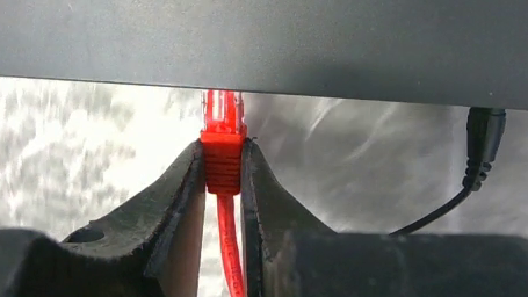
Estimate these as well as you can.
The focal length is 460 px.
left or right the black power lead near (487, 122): right
